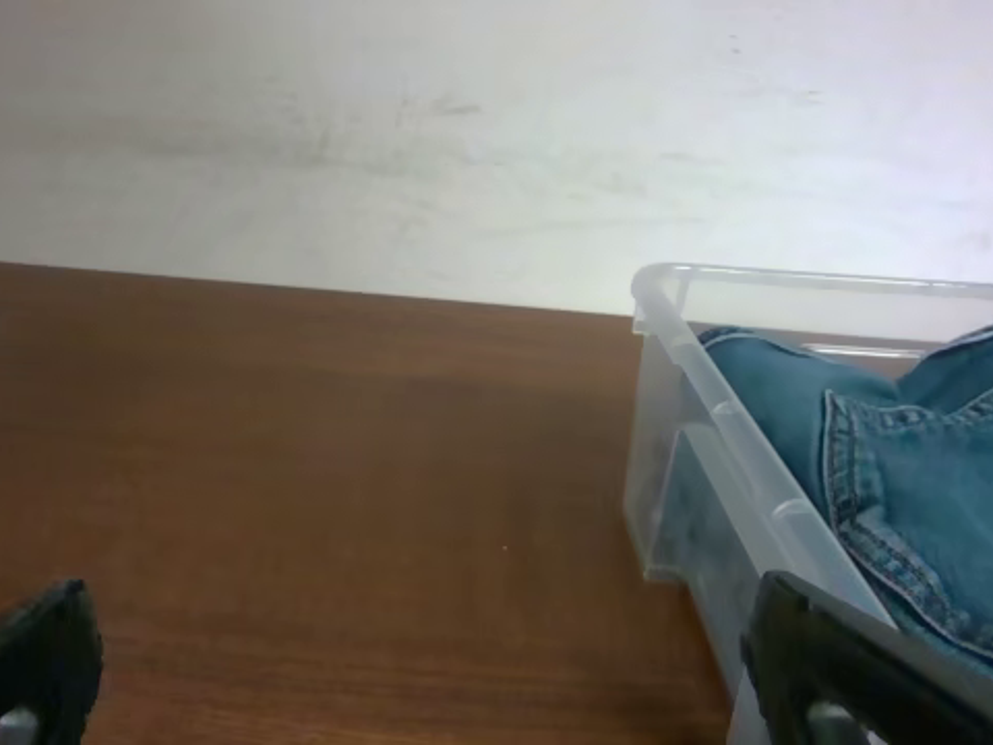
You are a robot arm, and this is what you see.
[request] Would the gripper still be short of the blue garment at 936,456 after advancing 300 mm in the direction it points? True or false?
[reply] False
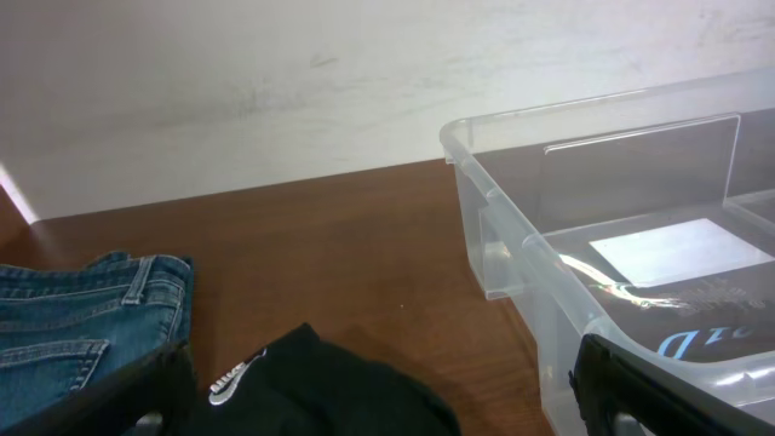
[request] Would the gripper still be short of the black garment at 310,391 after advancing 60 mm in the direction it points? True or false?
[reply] True
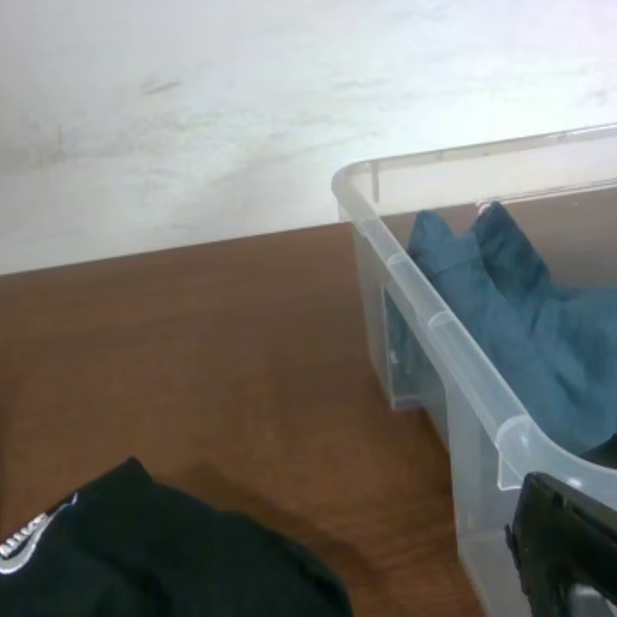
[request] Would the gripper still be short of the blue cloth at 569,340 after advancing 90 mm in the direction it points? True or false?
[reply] True
